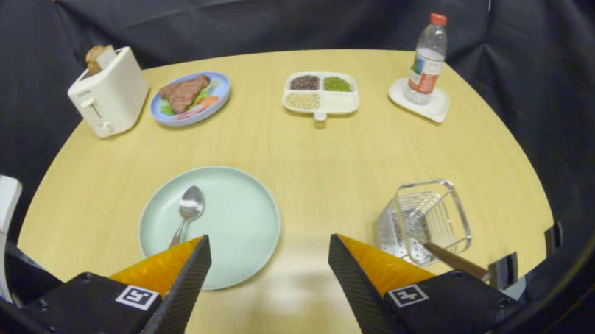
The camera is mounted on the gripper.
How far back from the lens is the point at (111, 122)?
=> It's about 0.398 meters away.
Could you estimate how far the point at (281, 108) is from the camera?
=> It's 0.485 meters away.
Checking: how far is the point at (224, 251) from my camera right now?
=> The camera is 0.283 meters from the point at (224, 251).
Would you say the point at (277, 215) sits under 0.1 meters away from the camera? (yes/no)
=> no
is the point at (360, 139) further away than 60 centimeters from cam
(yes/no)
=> no
